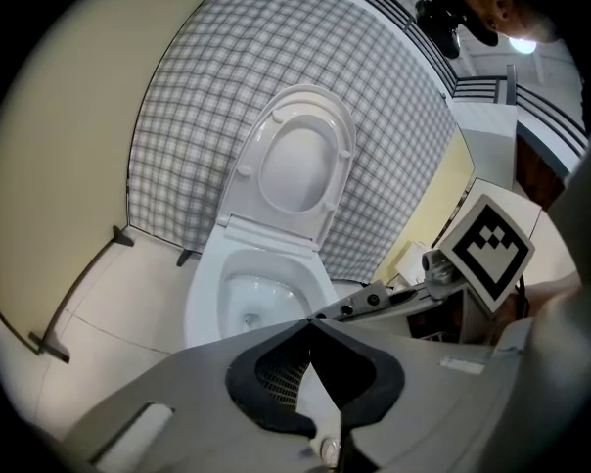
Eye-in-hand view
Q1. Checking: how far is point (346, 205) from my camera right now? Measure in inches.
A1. About 32.4 inches

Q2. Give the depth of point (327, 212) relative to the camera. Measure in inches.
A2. About 20.4 inches

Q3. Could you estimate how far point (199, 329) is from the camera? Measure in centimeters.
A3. About 17.2 centimeters

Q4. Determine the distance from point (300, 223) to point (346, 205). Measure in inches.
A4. About 17.5 inches

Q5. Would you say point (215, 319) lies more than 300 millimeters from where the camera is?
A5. No

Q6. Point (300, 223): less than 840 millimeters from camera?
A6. Yes

